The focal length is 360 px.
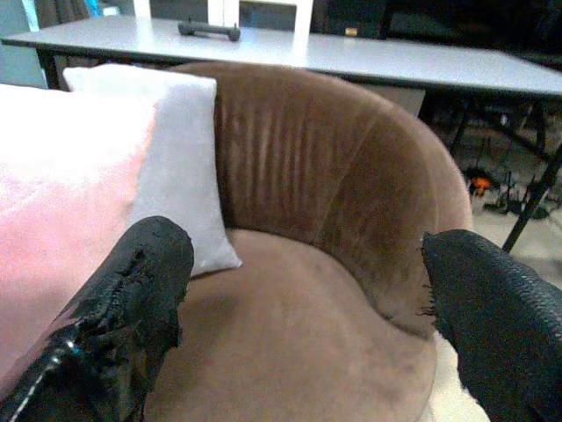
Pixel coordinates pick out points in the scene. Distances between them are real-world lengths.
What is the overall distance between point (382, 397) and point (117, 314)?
58.4 cm

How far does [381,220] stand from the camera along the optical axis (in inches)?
26.82

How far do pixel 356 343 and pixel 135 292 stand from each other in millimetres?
606

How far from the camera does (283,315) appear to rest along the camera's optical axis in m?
0.64

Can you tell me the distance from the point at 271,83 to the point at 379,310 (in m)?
0.54

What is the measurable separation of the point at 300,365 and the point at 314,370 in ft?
0.07

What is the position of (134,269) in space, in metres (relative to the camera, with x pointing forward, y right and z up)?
(0.071, -0.029, -0.012)

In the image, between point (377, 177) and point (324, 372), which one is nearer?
point (324, 372)

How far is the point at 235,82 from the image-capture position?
0.83m

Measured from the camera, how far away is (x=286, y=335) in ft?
1.97

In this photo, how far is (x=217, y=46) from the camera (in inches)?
42.40

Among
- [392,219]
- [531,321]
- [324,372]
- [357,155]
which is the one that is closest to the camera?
[531,321]

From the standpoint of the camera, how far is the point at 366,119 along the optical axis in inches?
30.00

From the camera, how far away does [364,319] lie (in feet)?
2.19

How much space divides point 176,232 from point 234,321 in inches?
21.63

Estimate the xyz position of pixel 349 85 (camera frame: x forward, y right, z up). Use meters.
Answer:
(0.819, 0.156, 0.281)

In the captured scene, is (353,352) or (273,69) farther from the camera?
(273,69)

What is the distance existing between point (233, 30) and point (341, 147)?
66.2cm

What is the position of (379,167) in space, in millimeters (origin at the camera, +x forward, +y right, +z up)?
(712, 197, 81)

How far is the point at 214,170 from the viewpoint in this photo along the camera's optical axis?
28.70 inches

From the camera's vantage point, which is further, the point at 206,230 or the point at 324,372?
the point at 206,230

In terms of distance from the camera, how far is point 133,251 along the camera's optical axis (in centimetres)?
7.5

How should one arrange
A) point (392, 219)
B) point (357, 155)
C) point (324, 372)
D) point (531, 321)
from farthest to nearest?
point (357, 155)
point (392, 219)
point (324, 372)
point (531, 321)
